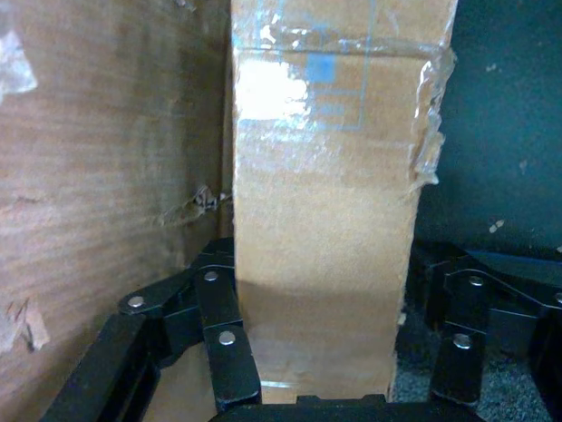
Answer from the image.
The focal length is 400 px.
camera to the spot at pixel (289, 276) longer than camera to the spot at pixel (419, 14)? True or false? True
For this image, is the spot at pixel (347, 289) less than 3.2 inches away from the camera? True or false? False
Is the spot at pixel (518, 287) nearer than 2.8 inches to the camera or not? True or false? False
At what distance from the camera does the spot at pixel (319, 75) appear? 4.1 inches
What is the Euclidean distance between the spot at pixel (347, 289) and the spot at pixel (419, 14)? 3.0 inches
